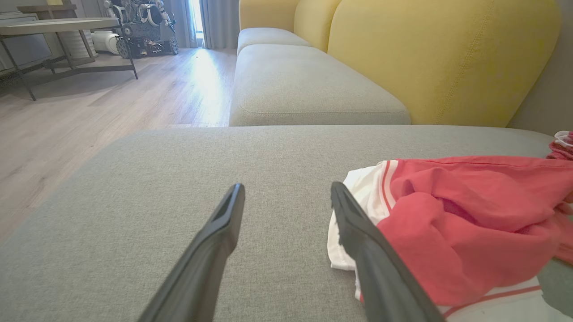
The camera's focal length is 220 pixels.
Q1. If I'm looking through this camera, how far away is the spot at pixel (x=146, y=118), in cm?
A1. Maybe 128.7cm.

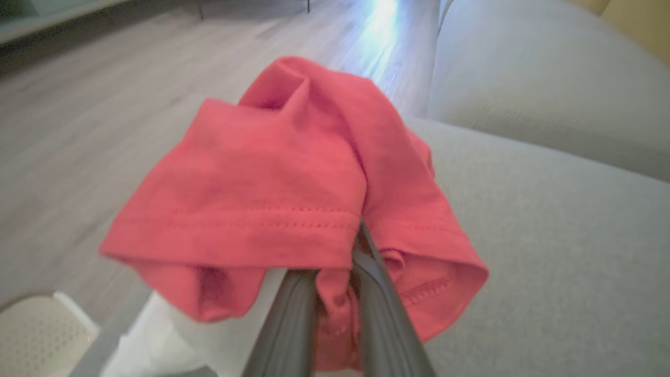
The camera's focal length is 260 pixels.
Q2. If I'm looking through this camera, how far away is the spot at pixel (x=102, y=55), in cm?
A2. Maybe 123.1cm.

